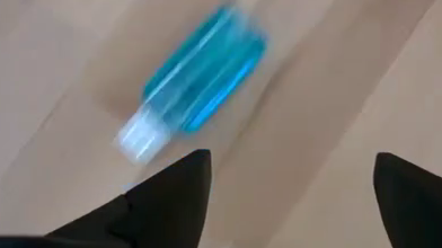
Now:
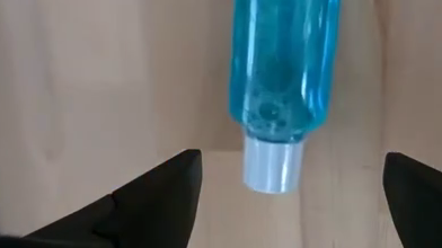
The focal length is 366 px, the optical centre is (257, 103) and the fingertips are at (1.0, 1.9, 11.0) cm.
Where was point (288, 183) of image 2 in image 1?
[142, 156]
